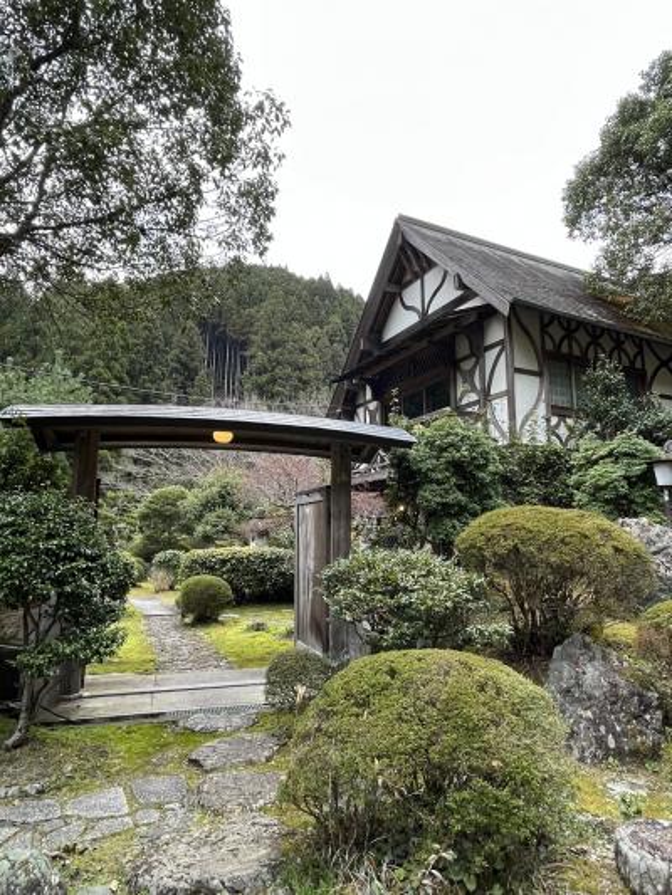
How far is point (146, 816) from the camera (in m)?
3.018
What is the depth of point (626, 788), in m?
3.480
